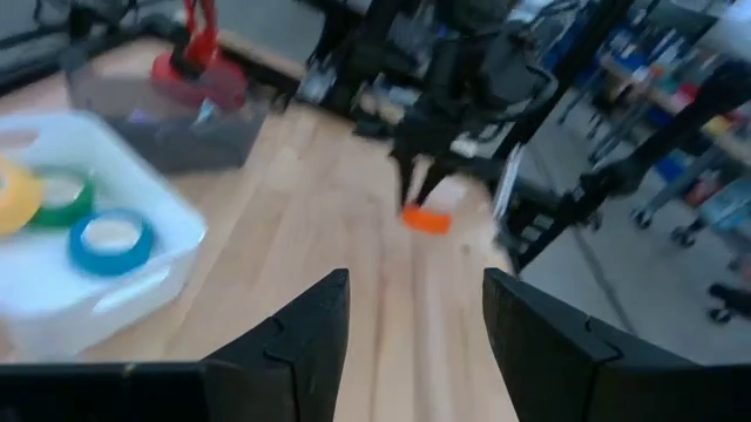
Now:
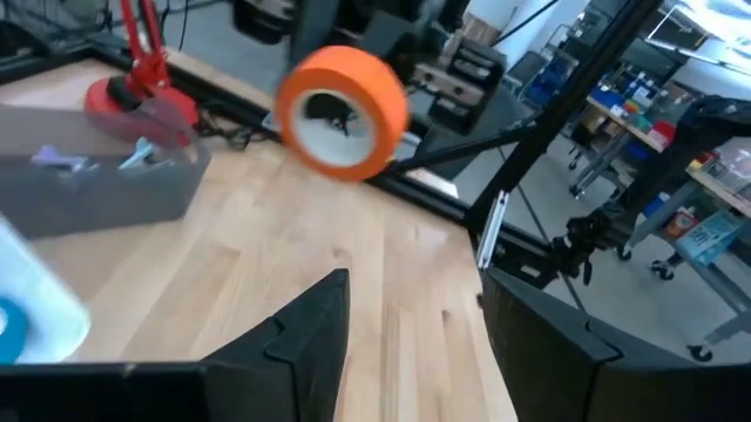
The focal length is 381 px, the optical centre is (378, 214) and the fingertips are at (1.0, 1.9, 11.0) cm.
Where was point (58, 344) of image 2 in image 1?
[177, 249]
